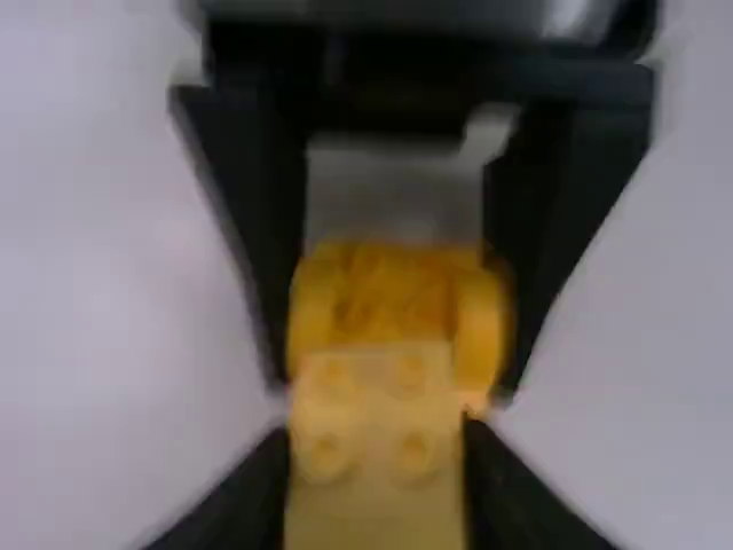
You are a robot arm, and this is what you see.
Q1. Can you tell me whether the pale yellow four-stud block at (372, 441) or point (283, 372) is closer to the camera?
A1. the pale yellow four-stud block at (372, 441)

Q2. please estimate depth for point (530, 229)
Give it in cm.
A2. 10.4 cm

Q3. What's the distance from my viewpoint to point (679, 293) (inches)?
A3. 5.9 in

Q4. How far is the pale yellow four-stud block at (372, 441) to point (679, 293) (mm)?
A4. 125 mm

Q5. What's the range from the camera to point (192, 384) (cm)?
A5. 13.6 cm

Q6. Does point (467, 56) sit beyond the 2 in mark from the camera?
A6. yep

